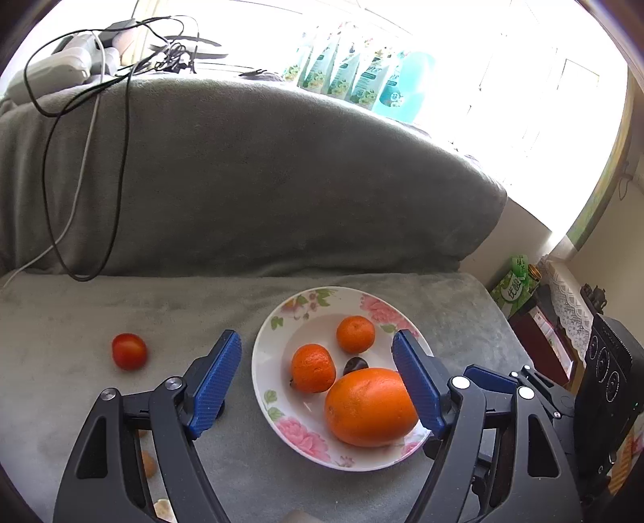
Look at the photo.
| depth of the red tomato at (130, 351) | 14.6 cm |
| the white floral plate at (266, 382) camera range | 16.8 cm |
| the surface at (493, 129) z distance from camera | 110.8 cm |
